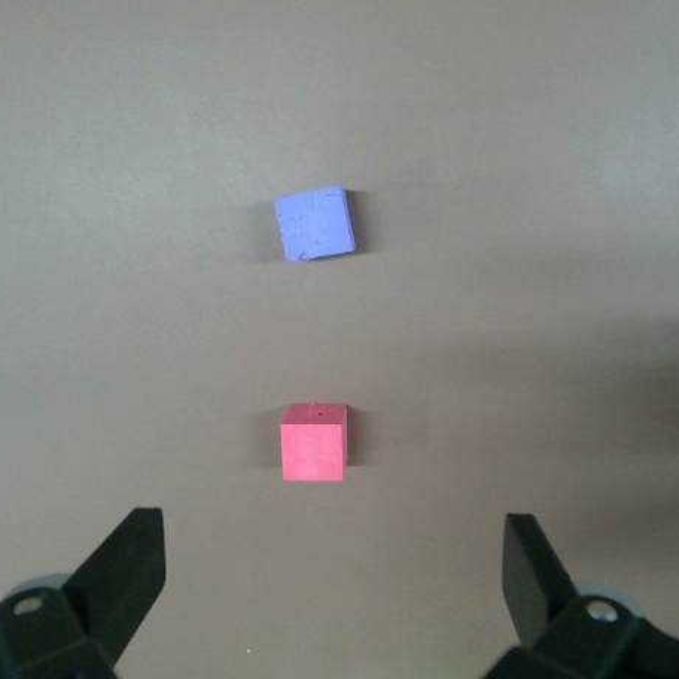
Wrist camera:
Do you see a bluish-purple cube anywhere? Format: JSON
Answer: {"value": true}
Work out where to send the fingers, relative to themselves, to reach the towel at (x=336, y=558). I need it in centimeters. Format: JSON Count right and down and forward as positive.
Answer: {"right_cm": null, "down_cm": null, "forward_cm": null}
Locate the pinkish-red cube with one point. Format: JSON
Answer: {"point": [314, 441]}
